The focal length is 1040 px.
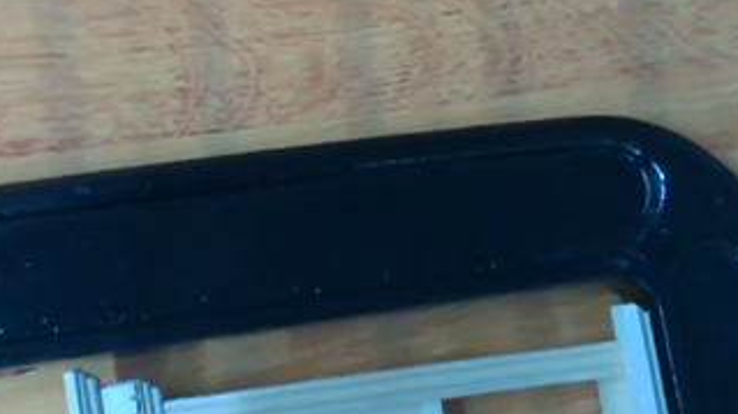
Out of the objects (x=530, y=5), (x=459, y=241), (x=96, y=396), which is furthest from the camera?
(x=530, y=5)

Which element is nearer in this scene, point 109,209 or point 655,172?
point 109,209

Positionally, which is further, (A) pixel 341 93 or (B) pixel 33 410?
(A) pixel 341 93

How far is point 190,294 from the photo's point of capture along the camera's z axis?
0.859ft

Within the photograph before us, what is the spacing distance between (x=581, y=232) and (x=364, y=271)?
59mm

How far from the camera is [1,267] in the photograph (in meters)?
0.25

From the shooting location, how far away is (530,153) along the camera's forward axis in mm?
282

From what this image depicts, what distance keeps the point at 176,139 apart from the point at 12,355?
0.231 ft

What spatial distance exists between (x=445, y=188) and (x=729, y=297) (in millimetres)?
81

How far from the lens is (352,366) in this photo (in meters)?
0.28

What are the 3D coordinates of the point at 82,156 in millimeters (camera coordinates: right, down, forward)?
(-76, -13, 271)

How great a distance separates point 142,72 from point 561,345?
0.447 ft

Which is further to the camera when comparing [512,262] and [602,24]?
[602,24]

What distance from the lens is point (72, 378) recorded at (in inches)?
9.43

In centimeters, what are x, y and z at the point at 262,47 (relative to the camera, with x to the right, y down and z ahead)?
(-2.9, -4.3, 28.4)

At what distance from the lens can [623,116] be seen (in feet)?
0.95

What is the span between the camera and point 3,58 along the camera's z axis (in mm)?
270

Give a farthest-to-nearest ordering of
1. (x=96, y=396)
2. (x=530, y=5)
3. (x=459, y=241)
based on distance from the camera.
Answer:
(x=530, y=5), (x=459, y=241), (x=96, y=396)

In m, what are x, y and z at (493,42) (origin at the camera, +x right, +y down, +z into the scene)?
(0.034, -0.046, 0.296)

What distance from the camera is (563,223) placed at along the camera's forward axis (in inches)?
11.05

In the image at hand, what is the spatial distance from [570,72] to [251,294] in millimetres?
110

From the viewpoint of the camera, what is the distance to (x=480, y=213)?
0.28 m

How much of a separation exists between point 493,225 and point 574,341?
0.140ft
